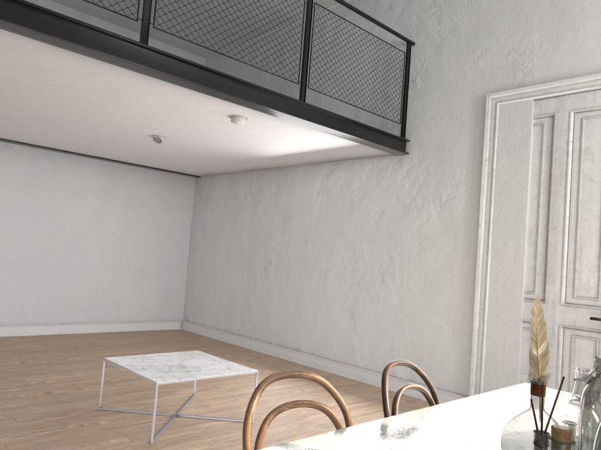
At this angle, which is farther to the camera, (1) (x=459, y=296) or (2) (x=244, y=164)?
(2) (x=244, y=164)

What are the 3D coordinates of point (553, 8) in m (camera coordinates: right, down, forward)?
(2.19, -1.91, 4.50)

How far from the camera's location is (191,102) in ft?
13.8

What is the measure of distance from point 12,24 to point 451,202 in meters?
3.84

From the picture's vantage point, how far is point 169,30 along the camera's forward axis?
7.60 meters

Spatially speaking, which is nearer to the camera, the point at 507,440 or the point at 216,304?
the point at 507,440

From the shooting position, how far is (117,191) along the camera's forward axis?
7589 millimetres

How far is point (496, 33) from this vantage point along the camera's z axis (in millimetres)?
4867

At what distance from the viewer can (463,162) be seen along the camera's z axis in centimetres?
499

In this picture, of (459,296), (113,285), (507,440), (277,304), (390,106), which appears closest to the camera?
(507,440)

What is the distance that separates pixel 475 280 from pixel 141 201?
16.8ft

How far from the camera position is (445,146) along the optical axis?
515 cm

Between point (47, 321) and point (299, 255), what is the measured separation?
3.51m

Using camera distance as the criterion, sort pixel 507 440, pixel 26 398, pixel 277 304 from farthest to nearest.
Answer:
pixel 277 304 > pixel 26 398 > pixel 507 440

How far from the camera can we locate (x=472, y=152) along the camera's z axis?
493 cm

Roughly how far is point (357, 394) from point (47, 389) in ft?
9.12

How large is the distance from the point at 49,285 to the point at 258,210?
297 centimetres

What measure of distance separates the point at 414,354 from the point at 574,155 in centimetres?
235

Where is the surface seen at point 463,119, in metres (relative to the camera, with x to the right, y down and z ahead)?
(1.58, -1.07, 5.03)

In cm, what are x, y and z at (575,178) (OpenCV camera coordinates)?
(226, -42, 428)

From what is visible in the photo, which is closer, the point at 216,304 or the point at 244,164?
the point at 244,164

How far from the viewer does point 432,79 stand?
17.5ft

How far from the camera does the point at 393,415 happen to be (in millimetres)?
1792
